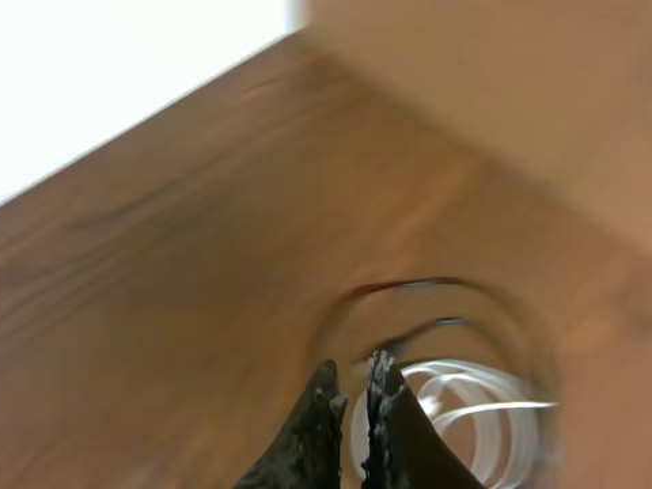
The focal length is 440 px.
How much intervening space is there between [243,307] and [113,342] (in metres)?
0.116

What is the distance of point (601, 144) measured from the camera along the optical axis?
43.7cm

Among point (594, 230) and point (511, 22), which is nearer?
point (511, 22)

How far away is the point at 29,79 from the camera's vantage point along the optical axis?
41.0 centimetres

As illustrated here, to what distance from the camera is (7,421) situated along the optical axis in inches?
14.13

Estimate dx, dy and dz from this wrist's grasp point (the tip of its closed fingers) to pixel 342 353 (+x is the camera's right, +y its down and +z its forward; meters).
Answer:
(0.012, 0.064, 0.302)

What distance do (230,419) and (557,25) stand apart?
0.454 m

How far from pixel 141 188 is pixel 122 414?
236 millimetres

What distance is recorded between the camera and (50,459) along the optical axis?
13.60 inches

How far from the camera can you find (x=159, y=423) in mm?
362

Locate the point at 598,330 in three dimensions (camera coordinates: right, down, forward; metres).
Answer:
(0.266, 0.084, 0.417)

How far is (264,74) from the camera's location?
595 millimetres

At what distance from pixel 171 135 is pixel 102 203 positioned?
11.5 centimetres

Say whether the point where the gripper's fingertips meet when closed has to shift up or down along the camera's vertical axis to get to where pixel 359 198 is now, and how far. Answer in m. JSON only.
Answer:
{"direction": "up", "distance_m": 0.085}

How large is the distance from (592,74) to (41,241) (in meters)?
0.557

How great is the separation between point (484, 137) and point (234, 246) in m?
0.327

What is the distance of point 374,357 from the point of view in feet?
1.297

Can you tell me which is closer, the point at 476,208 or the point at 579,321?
the point at 579,321

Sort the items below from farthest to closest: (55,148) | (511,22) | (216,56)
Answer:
1. (216,56)
2. (55,148)
3. (511,22)

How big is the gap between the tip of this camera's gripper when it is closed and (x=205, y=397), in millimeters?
312

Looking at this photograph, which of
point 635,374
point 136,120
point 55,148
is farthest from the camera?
point 136,120

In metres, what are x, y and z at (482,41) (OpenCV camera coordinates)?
(0.166, -0.214, 0.455)

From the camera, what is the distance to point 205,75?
0.567 meters

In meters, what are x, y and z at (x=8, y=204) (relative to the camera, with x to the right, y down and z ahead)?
(-0.327, -0.042, 0.467)

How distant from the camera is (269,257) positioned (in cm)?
44.7

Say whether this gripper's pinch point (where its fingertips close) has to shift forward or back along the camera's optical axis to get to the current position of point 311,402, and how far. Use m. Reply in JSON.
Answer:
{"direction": "back", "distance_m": 0.020}

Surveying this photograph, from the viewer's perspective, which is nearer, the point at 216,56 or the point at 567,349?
the point at 567,349
